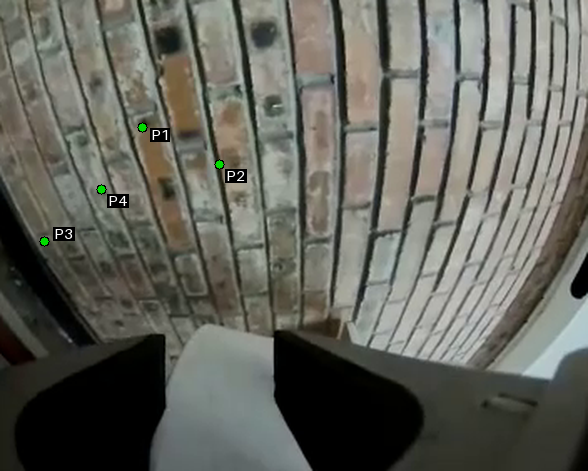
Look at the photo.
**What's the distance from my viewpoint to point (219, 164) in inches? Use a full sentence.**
The z-distance from the camera to point (219, 164) is 12.9 inches.

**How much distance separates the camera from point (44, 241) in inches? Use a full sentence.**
The scene depth at point (44, 241) is 13.9 inches.

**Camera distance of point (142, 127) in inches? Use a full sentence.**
Measured from the camera, point (142, 127) is 10.9 inches away.

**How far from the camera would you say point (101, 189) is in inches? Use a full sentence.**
The camera sees point (101, 189) at a depth of 12.4 inches.

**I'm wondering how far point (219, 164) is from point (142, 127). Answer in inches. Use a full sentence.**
distance from point (142, 127) to point (219, 164) is roughly 4.7 inches

